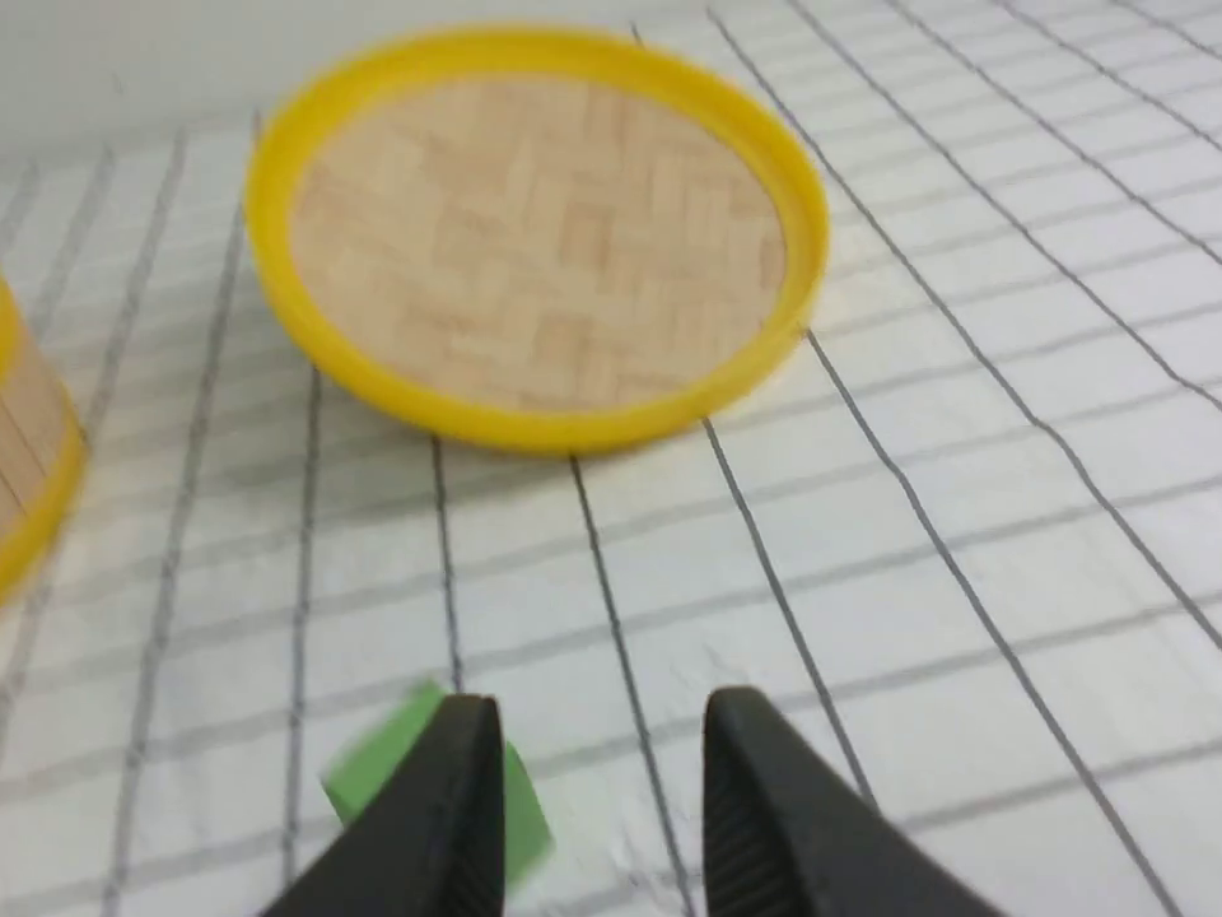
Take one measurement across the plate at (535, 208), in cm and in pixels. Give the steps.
True span ≈ 21.2 cm
Edge pixels: (251, 240), (826, 240)
Span in the image = 826 - 251 = 575 px
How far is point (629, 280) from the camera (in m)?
0.44
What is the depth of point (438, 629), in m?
0.35
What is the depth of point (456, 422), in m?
0.39
